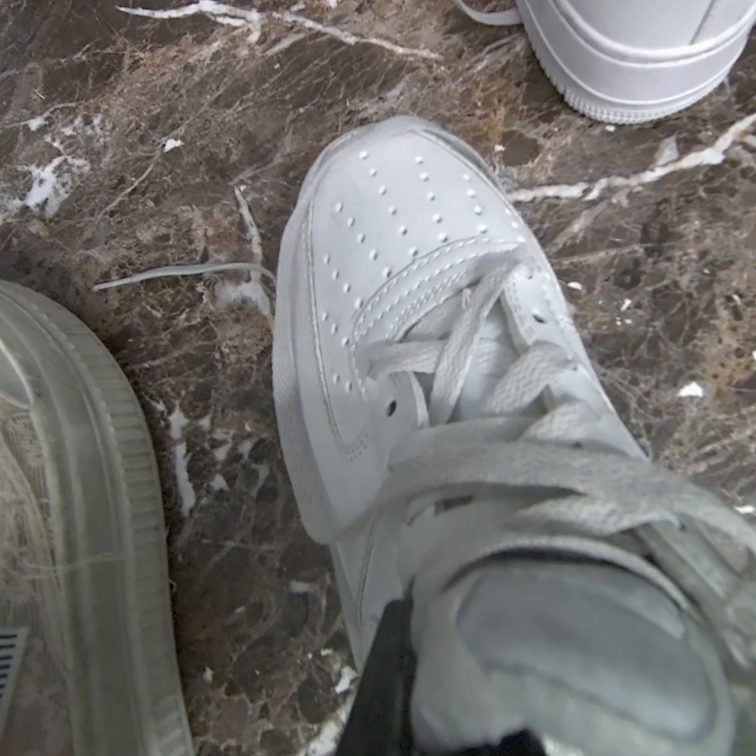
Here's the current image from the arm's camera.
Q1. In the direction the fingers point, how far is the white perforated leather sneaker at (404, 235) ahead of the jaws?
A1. 80 mm

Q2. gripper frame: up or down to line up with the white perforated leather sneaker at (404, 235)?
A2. Up

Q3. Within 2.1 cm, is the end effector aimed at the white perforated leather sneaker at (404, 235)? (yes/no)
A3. No

